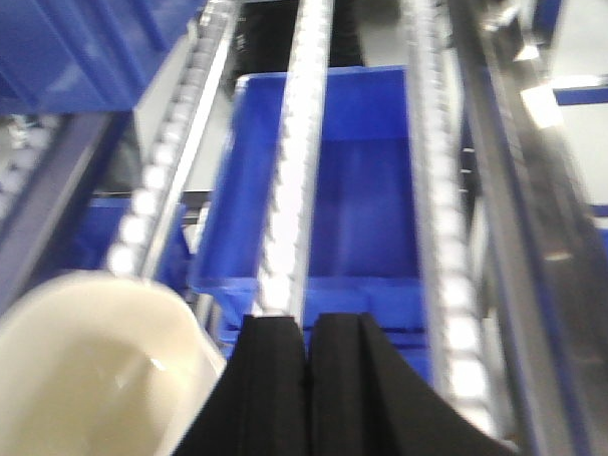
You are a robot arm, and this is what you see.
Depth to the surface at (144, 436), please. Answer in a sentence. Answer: The surface at (144, 436) sits 30.1 cm from the camera.
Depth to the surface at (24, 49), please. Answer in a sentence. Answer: The surface at (24, 49) sits 50.4 cm from the camera.
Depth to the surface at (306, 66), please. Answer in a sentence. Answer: The surface at (306, 66) sits 62.8 cm from the camera.
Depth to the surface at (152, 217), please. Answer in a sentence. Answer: The surface at (152, 217) sits 51.0 cm from the camera.
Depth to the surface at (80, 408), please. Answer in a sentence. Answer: The surface at (80, 408) sits 29.8 cm from the camera.
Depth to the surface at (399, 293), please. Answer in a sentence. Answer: The surface at (399, 293) sits 69.2 cm from the camera.
